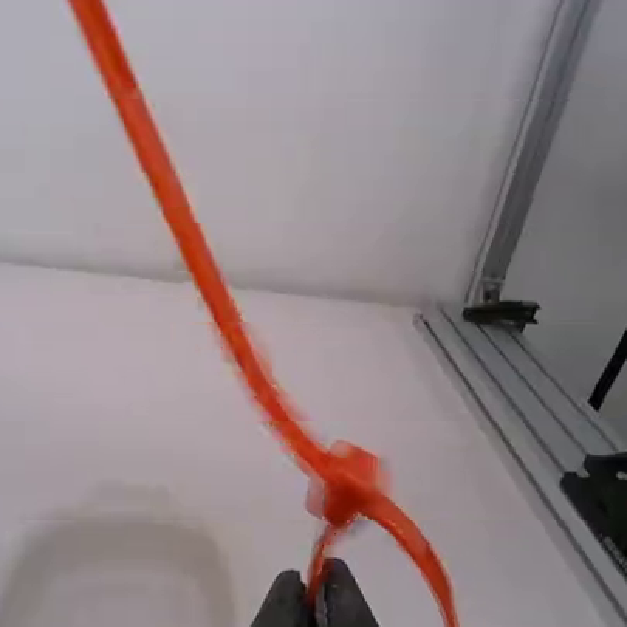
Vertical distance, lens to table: 13 in
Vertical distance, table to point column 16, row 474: 0 in
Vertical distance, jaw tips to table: 10 in
